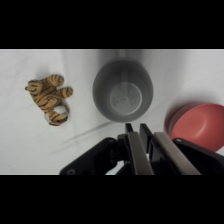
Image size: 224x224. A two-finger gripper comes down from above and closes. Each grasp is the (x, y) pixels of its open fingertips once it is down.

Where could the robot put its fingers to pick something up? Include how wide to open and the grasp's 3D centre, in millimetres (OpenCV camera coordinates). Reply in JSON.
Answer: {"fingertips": [[29, 95], [64, 101]], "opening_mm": 87, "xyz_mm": [-170, -39, 317]}

